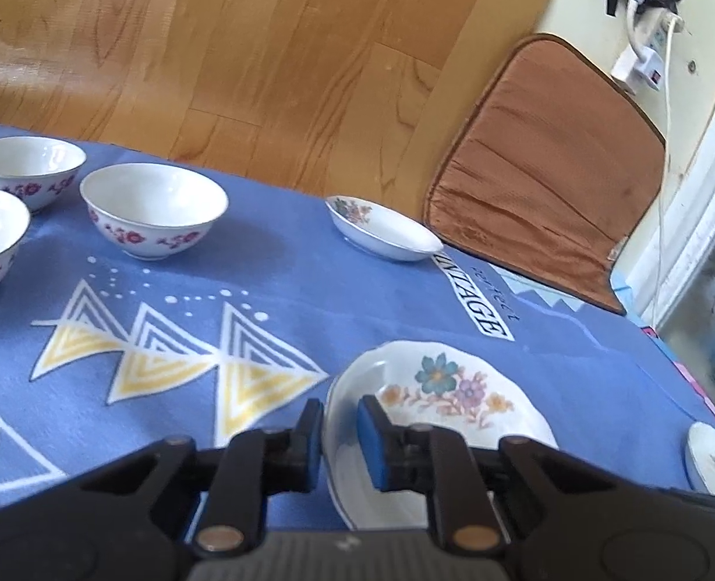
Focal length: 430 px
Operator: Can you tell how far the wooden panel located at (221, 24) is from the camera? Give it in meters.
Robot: 0.404
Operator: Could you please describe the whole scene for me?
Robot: White bowls and dishes with floral decorations are set out on a blue patterned cloth. A brown pad with a dark edge is at the back right, near a wood-look surface and a white plug with a cable. Dark gripper parts are visible along the bottom of the view.
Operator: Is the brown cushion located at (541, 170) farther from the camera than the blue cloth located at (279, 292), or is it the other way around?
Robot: brown cushion
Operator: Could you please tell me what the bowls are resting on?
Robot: The bowls are resting on a blue patterned cloth.
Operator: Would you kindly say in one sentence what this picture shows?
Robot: The picture shows a gripper in front of white floral bowls and dishes on a blue patterned cloth, with a brown pad behind them.
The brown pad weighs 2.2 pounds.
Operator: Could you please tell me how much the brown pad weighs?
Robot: The brown pad weighs 2.2 pounds.
